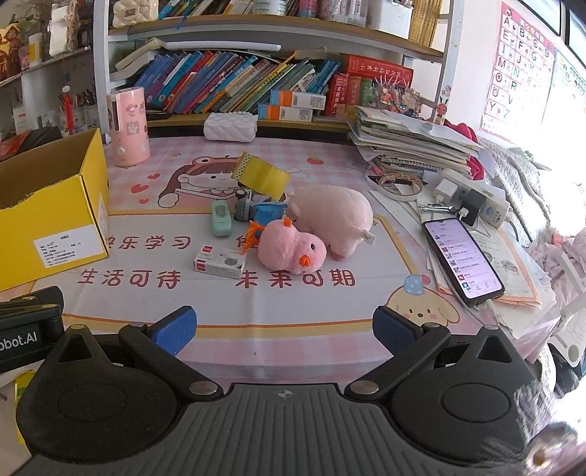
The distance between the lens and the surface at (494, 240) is 369mm.
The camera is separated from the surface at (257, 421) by 46mm.
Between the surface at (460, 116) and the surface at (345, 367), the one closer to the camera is the surface at (345, 367).
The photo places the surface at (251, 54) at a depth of 594mm.
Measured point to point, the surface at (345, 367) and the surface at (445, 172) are 438mm apart.
